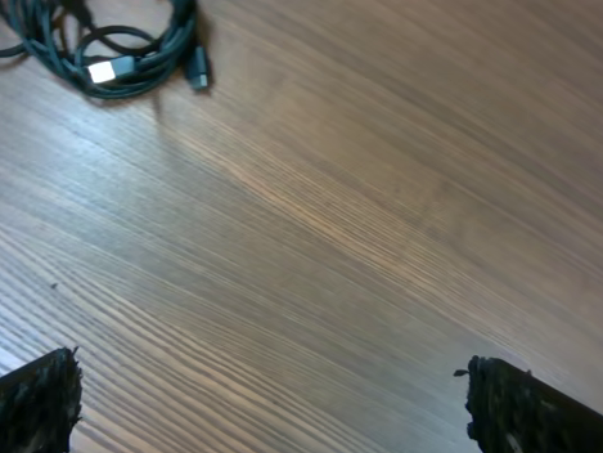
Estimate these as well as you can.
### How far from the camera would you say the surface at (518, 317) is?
37.6 centimeters

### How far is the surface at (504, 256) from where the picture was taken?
37.8 centimeters

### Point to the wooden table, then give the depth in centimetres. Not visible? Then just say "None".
(387, 228), 35.8 centimeters

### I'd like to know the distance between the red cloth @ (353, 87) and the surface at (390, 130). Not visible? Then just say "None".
None

